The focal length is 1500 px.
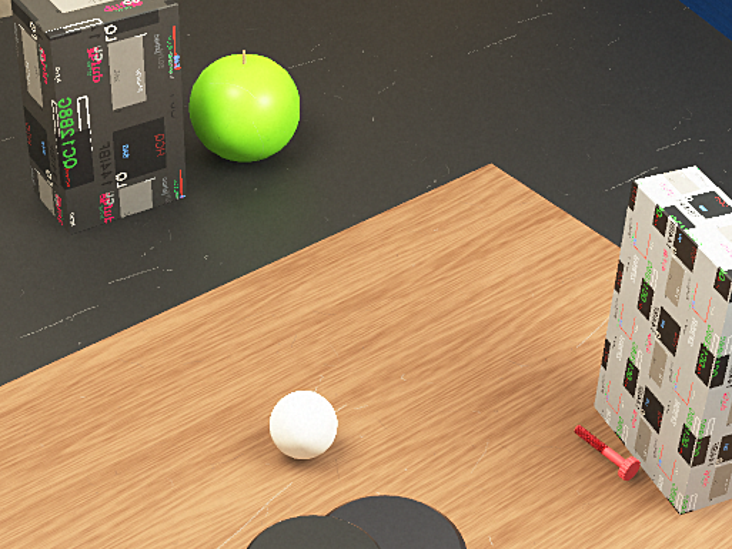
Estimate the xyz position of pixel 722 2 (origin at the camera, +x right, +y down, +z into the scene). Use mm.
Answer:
(315, -240, 1313)

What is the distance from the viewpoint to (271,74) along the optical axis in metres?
1.10

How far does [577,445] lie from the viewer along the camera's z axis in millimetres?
906

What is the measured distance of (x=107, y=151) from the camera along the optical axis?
1.03 meters

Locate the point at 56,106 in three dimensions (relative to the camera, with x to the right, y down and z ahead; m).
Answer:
(-0.206, -0.112, 0.991)

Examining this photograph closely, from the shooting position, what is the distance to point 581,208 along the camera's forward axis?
1.10m

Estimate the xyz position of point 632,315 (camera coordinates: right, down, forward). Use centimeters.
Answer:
(15.3, 2.4, 86.2)

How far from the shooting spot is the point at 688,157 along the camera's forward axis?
116.4 centimetres

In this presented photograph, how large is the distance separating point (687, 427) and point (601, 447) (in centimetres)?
7.3

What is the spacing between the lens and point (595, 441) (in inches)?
35.28

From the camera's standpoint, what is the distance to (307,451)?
2.852 ft

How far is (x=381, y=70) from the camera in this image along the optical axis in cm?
125.3

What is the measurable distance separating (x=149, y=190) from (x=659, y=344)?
40.9 cm

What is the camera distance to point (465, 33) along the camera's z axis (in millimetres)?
1308
